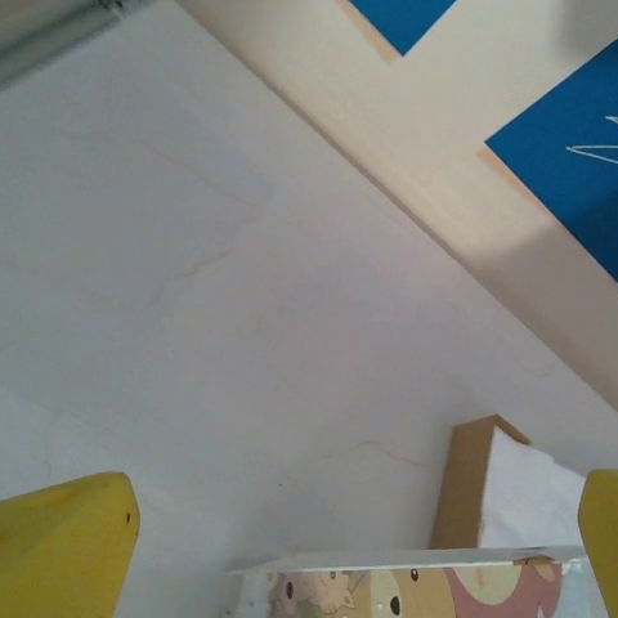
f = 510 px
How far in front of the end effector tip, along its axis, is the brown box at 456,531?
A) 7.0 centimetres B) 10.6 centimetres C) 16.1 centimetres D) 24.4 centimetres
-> D
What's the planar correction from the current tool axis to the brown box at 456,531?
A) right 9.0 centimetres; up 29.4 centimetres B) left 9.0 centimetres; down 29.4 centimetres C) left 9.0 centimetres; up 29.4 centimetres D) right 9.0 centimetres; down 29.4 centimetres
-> D
